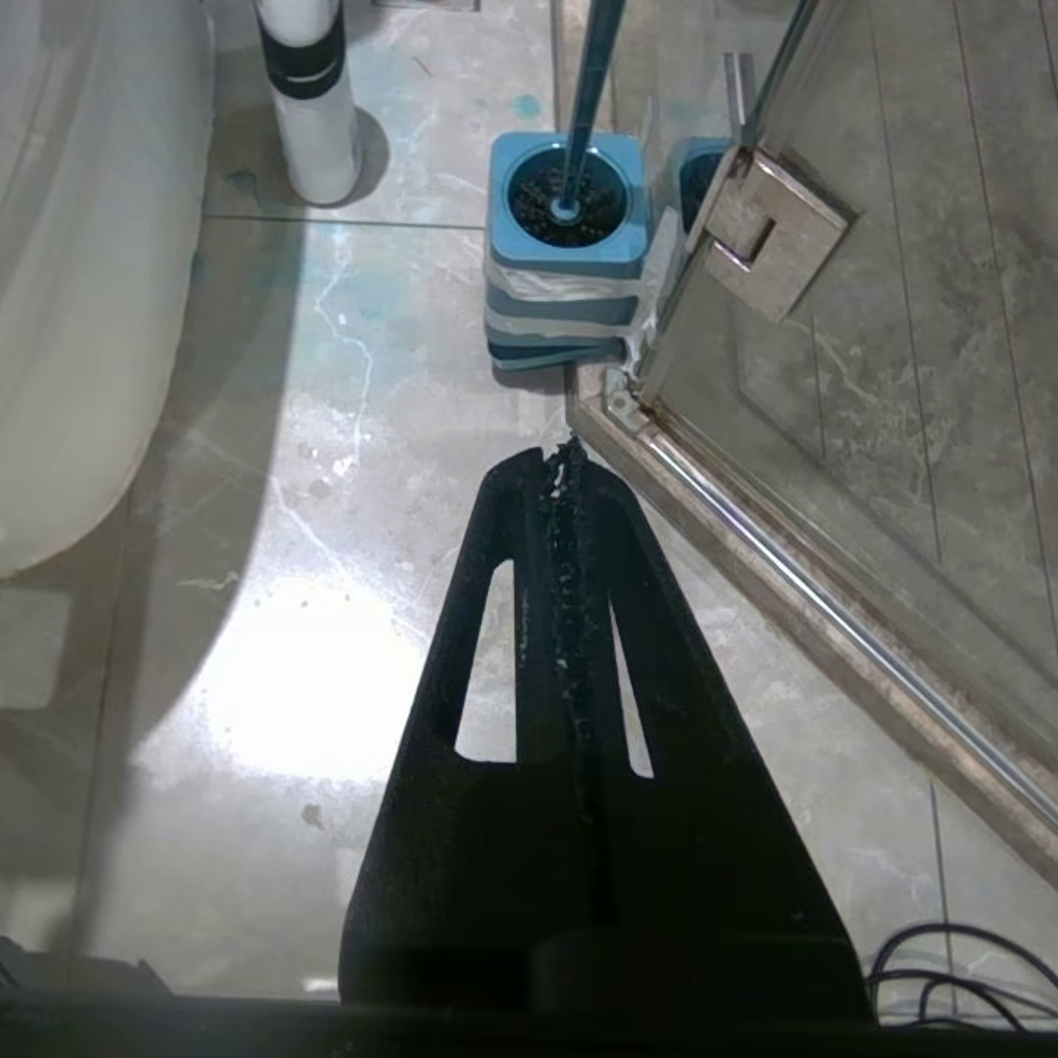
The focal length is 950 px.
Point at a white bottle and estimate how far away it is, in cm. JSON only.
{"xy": [321, 181], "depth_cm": 75.5}
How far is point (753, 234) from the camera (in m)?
0.452
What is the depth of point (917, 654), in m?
0.609
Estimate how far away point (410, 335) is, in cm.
74.4
